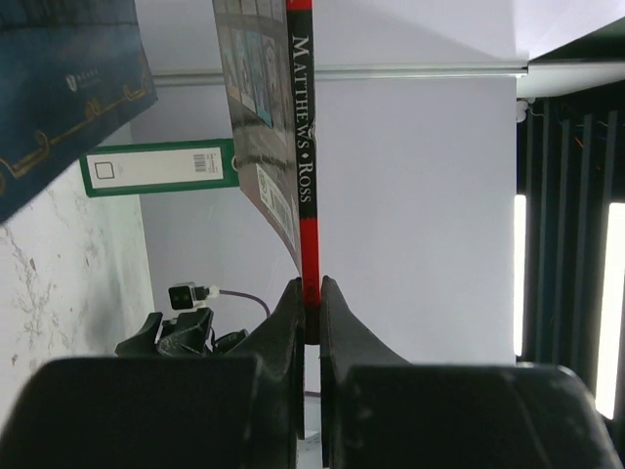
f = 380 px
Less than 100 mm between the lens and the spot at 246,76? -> nope
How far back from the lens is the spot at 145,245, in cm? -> approximately 81.9 cm
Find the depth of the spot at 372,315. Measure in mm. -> approximately 993 mm
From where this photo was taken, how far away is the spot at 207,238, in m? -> approximately 0.892 m
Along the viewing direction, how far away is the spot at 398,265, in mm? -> approximately 982 mm
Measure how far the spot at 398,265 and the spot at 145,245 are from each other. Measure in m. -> approximately 0.602 m
